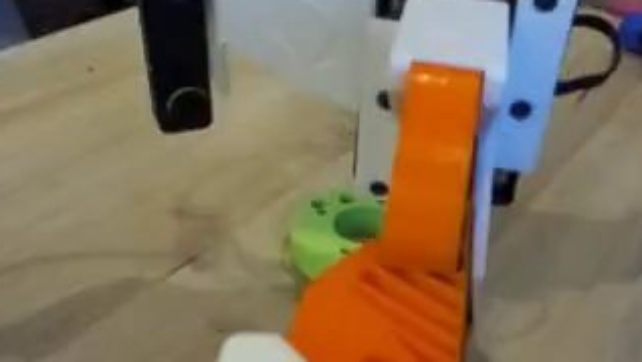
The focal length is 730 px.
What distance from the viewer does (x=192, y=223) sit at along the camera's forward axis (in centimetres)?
47.7

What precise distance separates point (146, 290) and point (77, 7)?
285.6cm

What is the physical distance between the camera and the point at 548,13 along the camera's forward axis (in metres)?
0.230

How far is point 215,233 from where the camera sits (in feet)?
1.538

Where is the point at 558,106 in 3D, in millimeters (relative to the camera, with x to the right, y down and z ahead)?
(210, -67, 637)

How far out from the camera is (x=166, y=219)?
1.573 ft

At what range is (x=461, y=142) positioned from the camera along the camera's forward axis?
0.571 ft

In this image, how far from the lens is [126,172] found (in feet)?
1.716

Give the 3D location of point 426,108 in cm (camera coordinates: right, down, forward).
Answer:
(2.6, -1.8, 18.1)

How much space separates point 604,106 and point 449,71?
0.507m

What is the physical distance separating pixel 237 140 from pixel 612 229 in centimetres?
28.0

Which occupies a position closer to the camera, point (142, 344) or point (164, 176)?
point (142, 344)

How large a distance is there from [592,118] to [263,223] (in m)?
0.318

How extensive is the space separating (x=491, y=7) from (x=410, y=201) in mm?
87

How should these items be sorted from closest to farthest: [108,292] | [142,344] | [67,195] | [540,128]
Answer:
[540,128] → [142,344] → [108,292] → [67,195]

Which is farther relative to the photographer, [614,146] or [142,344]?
[614,146]

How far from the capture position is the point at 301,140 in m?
0.569

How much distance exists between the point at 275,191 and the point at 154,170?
8.5 centimetres

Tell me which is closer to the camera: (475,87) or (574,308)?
(475,87)

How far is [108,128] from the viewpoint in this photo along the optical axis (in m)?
0.572

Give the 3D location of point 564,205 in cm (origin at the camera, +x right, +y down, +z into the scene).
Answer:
(17.4, 1.7, 50.9)

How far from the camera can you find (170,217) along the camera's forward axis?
48.2 cm

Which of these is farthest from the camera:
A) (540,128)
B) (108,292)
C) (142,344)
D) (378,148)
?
(108,292)
